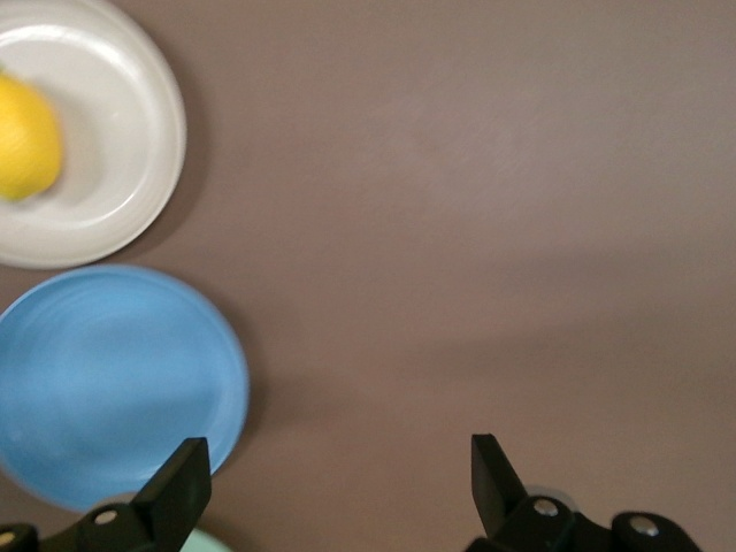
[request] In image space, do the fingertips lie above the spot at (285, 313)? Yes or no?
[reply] no
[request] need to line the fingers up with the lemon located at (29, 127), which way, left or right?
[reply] left
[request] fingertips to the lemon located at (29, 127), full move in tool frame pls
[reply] 21.7 cm left / 14.5 cm up / 15.2 cm forward
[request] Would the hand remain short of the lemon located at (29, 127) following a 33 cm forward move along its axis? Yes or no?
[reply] no
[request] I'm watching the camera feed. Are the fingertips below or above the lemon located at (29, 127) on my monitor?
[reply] below
